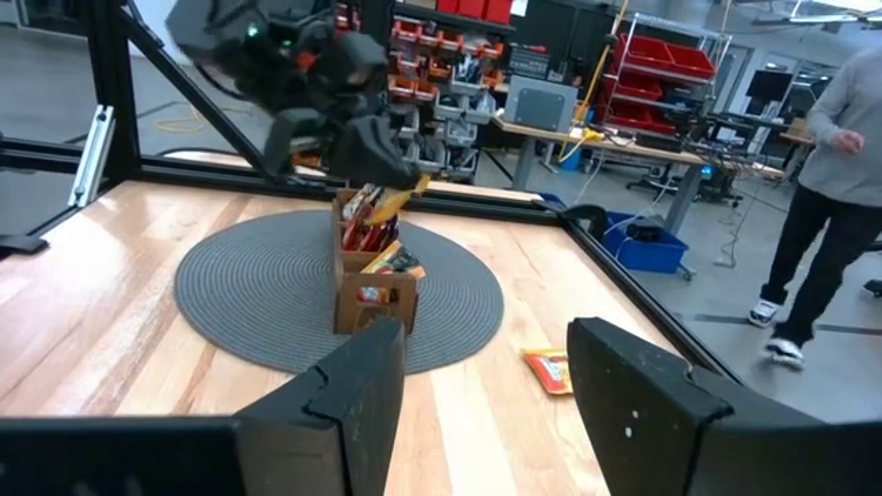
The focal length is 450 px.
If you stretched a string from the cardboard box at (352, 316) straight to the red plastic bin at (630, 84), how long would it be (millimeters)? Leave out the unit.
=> 3657
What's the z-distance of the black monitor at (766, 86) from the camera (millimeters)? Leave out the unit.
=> 4051
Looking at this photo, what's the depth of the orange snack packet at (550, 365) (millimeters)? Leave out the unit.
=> 439
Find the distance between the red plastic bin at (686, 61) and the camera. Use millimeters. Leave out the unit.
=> 3439
